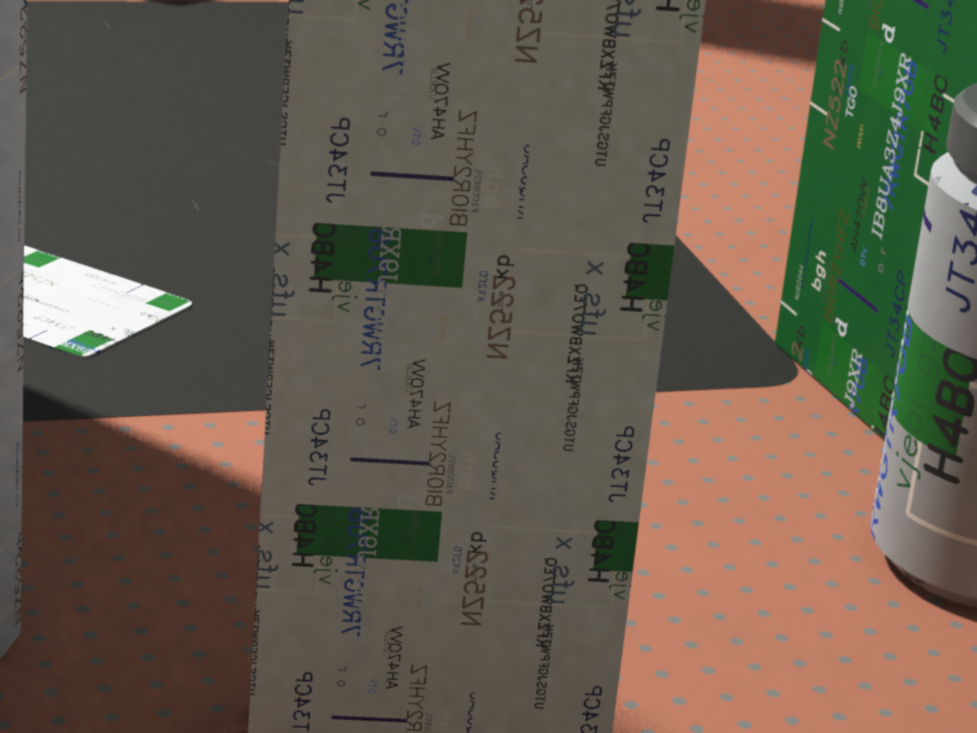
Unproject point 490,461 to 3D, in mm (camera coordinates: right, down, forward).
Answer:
(0, 17, 452)

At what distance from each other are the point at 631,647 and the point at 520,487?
0.150m

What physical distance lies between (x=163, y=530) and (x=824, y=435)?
0.659 ft

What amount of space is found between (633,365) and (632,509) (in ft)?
0.097

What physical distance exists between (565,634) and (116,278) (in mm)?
337

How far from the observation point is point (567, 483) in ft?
1.493

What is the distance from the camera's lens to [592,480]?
1.493 ft

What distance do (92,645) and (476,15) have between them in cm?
22.0

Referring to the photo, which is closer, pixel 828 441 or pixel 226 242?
pixel 828 441

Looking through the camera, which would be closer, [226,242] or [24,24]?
[24,24]

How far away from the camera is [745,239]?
851mm

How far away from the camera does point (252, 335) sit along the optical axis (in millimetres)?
741

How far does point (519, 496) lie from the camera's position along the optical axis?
17.94 inches

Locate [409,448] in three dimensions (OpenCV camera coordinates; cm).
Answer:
(-1.5, 1.5, 45.0)

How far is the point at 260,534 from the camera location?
1.497 feet

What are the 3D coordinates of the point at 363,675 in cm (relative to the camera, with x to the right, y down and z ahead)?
(-2.4, 5.9, 47.0)

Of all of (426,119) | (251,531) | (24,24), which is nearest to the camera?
(426,119)

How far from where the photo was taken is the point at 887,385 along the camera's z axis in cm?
70.8

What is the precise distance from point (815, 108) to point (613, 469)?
305 mm

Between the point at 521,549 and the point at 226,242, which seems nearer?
the point at 521,549

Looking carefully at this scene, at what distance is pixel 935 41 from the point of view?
670 millimetres

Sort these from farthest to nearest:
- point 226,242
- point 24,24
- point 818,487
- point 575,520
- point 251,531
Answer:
point 226,242
point 818,487
point 251,531
point 24,24
point 575,520

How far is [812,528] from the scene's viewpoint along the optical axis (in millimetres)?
659
